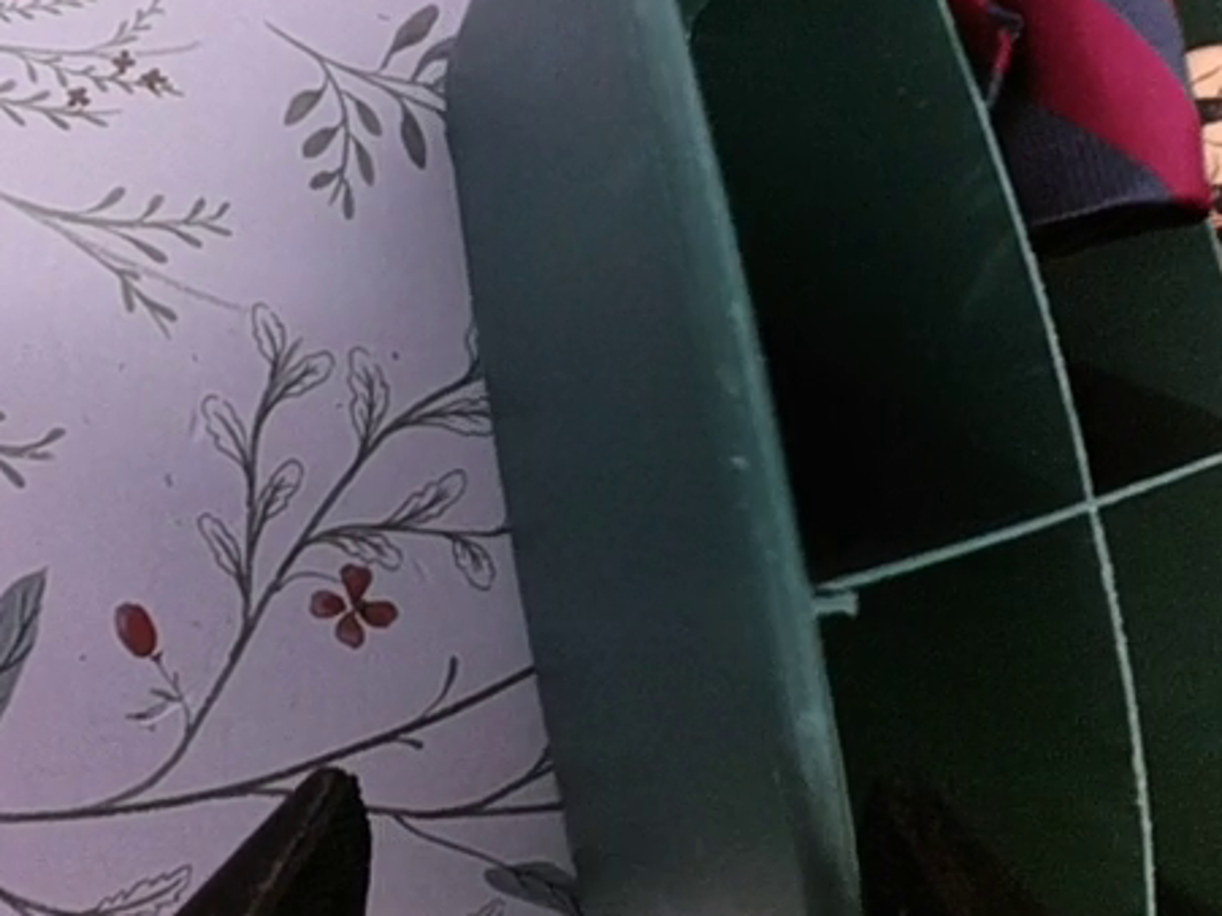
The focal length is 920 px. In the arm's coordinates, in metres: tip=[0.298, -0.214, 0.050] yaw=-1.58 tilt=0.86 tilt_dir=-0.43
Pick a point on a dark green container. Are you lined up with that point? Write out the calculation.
Dark green container: pixel (881, 489)
Spot straight below the gripper: (492, 766)
Gap right in the image: about 0.048 m
Gap up in the image: about 0.041 m
Image right, in the arm's axes = (cos(yaw), sin(yaw)) = (cos(-1.58), sin(-1.58)) = (-0.009, -1.000)
Image up, in the arm's axes = (-sin(yaw), cos(yaw)) = (1.000, -0.009)
Move = gap right * image right + gap up * image up = 0.048 * (-0.009, -1.000) + 0.041 * (1.000, -0.009) = (0.041, -0.048) m
Goal = tip + move = (0.298, -0.214) + (0.041, -0.048) = (0.339, -0.262) m
Length of the move = sqrt(0.041^2 + (-0.048)^2) = 0.063 m
Lined up (within 0.02 m)? 0.063 >= 0.02, so no
